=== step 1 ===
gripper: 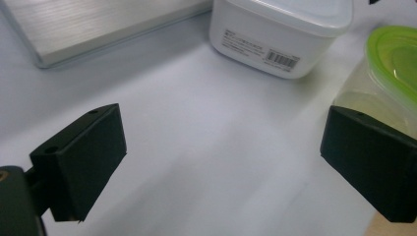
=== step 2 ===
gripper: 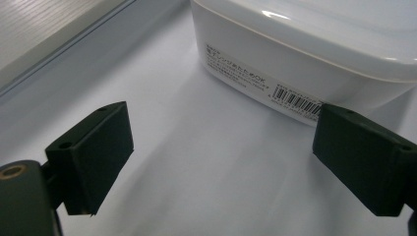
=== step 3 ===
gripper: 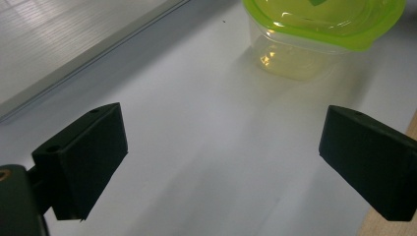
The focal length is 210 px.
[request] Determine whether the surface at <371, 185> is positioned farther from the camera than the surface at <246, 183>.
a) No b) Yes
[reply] a) No
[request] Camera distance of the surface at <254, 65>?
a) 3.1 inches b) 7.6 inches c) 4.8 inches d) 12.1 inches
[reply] b) 7.6 inches
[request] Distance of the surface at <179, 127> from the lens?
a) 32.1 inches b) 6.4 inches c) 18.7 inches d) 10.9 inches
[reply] b) 6.4 inches
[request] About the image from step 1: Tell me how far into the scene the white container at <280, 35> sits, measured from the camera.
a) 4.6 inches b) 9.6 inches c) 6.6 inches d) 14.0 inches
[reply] c) 6.6 inches
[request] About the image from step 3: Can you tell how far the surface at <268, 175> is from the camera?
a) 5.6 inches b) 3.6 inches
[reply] a) 5.6 inches
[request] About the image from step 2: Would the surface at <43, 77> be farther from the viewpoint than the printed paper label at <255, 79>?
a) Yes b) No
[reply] a) Yes
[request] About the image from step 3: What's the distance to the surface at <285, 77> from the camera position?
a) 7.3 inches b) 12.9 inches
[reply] a) 7.3 inches
